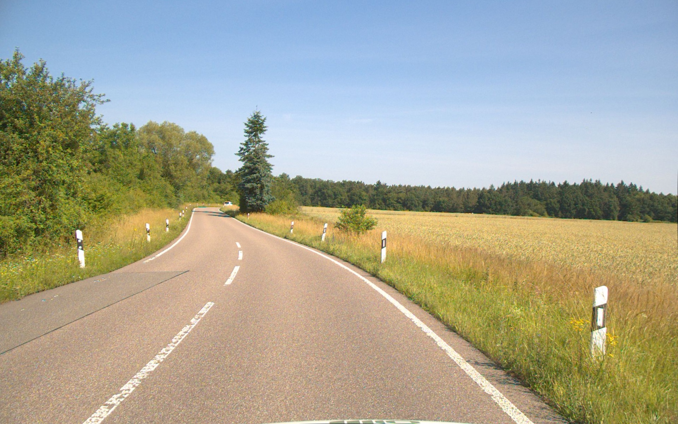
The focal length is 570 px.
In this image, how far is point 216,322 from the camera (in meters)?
7.90

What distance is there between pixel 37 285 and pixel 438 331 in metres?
8.37

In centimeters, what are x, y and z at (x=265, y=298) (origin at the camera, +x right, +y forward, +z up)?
(-141, 1010, -151)

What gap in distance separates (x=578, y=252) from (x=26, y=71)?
2346 cm

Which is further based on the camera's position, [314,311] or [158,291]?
[158,291]

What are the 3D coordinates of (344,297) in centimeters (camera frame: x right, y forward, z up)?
(-1, 1006, -149)

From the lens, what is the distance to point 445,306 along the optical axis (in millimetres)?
8639

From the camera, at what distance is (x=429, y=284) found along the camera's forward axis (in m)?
11.2

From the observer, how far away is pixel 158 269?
1505cm

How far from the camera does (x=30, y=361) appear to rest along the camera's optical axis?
5.95 m

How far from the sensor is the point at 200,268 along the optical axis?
15238 mm

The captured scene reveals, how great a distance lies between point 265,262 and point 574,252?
16.2 meters

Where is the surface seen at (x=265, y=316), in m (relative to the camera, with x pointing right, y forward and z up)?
(-1.17, 8.37, -1.51)

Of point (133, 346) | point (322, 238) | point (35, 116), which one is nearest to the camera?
point (133, 346)

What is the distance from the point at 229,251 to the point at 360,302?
1273 centimetres

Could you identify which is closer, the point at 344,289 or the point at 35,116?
the point at 344,289

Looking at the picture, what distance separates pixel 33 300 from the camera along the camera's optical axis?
10.4 meters

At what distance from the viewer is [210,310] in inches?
351

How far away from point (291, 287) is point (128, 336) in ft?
15.0

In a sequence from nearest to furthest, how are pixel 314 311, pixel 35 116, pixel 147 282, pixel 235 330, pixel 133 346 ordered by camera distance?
pixel 133 346 → pixel 235 330 → pixel 314 311 → pixel 147 282 → pixel 35 116

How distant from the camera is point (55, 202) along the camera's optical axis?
1819 centimetres

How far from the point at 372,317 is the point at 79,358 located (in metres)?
3.86

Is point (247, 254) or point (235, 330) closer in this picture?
point (235, 330)
